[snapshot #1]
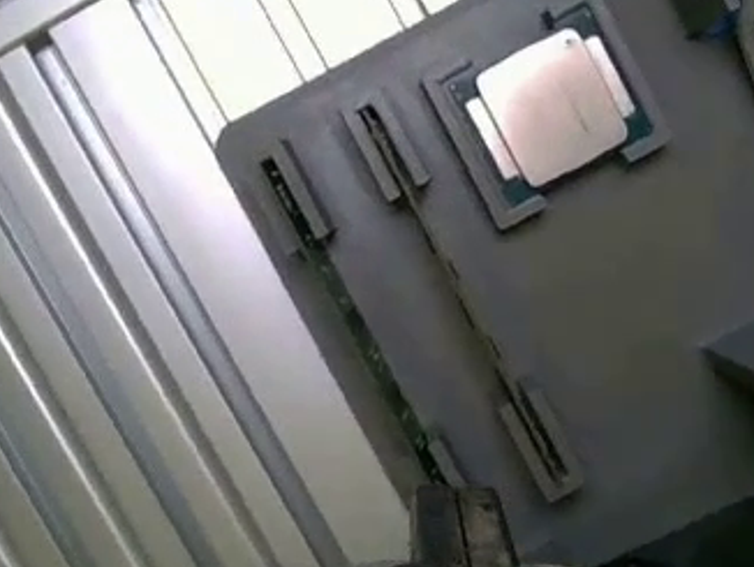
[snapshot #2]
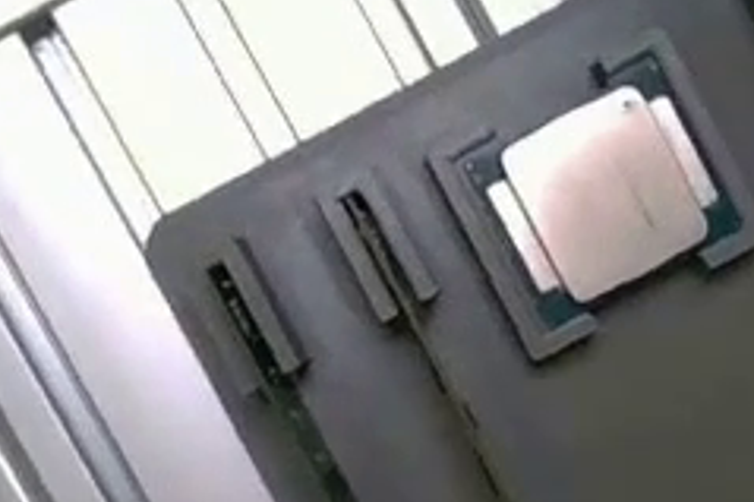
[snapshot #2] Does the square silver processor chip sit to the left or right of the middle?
right
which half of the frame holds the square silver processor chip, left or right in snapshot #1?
right
